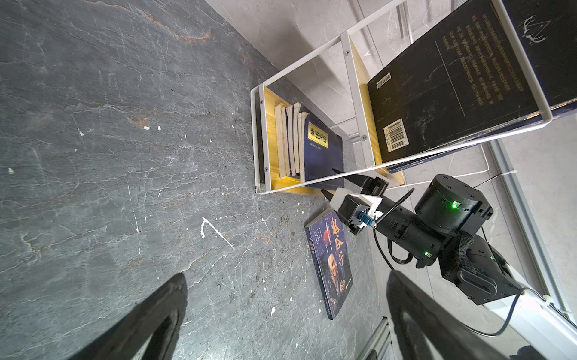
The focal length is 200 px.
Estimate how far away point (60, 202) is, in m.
0.18
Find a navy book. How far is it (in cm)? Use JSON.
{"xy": [325, 229], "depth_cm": 51.5}
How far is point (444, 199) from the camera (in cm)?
29.8
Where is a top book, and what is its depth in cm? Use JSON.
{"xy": [449, 94], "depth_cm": 24.5}
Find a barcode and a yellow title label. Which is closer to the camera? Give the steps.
Barcode: pixel (395, 135), depth ≈ 29.3 cm
Yellow title label: pixel (317, 135), depth ≈ 41.9 cm
Depths: 29.3 < 41.9
Closer: barcode
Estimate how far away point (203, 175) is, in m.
0.29
